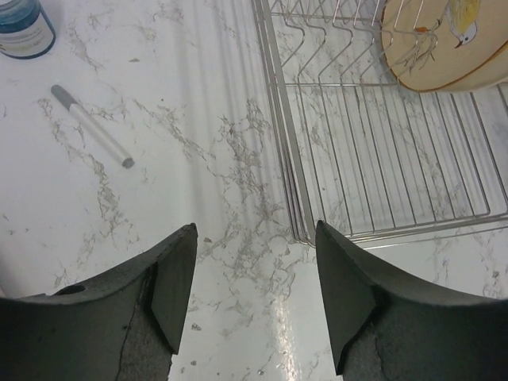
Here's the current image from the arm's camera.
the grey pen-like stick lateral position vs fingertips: Left: 18 centimetres
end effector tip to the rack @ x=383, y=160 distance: 33 centimetres
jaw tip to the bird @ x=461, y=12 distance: 39 centimetres
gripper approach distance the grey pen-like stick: 19 centimetres
